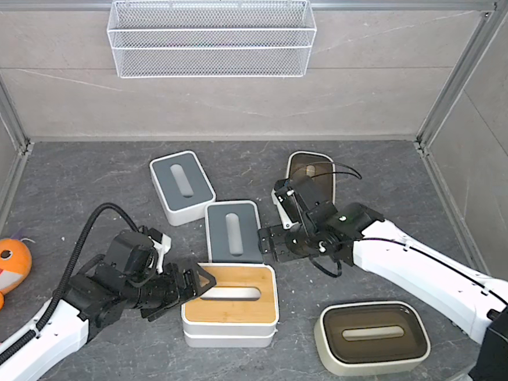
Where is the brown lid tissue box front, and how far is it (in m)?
(351, 340), 0.813 m
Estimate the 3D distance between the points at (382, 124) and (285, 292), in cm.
61.4
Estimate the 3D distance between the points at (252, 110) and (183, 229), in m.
0.400
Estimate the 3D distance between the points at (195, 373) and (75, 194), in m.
0.544
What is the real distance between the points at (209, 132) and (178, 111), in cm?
12.5
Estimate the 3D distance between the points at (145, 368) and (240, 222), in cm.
36.9
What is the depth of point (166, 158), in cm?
111.2
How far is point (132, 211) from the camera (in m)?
1.077
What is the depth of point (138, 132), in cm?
126.3
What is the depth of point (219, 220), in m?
0.995
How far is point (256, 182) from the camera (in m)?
1.137
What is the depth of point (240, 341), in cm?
85.6
